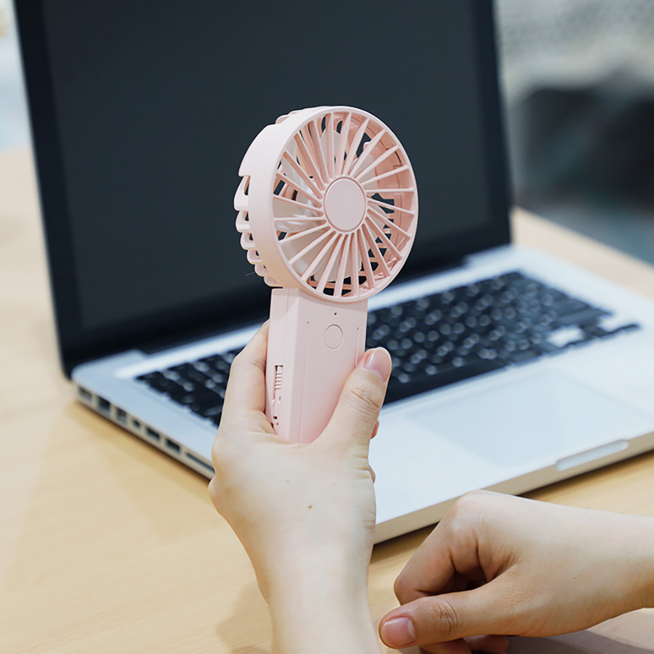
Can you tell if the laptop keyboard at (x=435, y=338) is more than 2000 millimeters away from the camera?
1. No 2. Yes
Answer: 1.
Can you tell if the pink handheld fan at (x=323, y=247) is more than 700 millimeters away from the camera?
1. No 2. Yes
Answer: 1.
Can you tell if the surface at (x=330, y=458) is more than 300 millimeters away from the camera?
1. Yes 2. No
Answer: 1.
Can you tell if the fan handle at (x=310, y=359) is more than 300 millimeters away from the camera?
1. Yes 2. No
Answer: 1.
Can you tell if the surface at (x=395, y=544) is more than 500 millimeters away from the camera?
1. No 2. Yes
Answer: 2.
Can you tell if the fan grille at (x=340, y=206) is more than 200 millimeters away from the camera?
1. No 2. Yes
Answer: 2.
